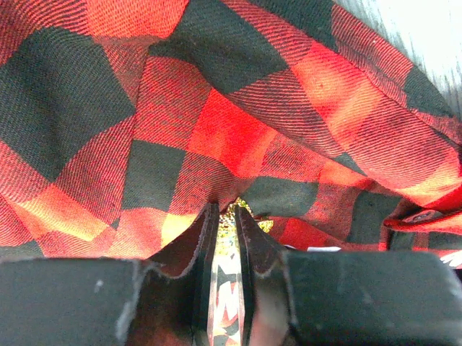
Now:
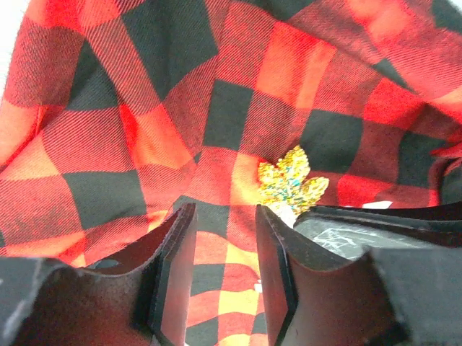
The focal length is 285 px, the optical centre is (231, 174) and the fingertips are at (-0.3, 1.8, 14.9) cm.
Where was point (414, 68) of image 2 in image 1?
[377, 163]
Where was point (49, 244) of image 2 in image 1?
out of view
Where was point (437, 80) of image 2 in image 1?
[401, 175]
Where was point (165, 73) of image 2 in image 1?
[54, 148]
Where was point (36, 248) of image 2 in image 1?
out of view
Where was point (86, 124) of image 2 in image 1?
out of view
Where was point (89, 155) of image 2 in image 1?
out of view
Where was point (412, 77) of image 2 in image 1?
[373, 172]
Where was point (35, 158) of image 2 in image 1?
out of view
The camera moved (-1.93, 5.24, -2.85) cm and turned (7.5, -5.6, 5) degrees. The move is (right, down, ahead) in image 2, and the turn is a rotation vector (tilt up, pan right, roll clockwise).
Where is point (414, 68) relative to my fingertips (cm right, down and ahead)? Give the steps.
Same point in image 1: (377, 163)
Lens distortion: small
With the camera's turn undone = (377, 163) rotated by (-7.5, 5.6, -5) degrees = (414, 186)
Shift in y = 186 - 68 = 118 px
Pixels from centre = 186 - 174 = 12 px
Depth = (focal length × move down - pixels from centre × move ahead) / shift = (285 × 5.24 - 12 × (-2.85)) / 118 = (1493.4 - (-34.2)) / 118 = 1527.6 / 118 = 12.9 cm
Right of the camera ≈ 8.4 cm
Down from the camera ≈ -4.9 cm
Offset = (right, down, depth) - fingertips = (8.4, -4.9, 12.9) - (-0.3, 1.8, 14.9) = (8.7, -6.7, -2.0) cm
Between the fingers? no
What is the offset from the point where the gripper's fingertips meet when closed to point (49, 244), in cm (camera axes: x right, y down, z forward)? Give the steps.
Same point in image 1: out of view, so can't triangulate
Estimated depth ≈ 16.2 cm
Right of the camera ≈ -10.5 cm
Down from the camera ≈ 4.0 cm
Offset = (right, down, depth) - fingertips = (-10.5, 4.0, 16.2) - (-0.3, 1.8, 14.9) = (-10.2, 2.2, 1.3) cm
Between the fingers? no
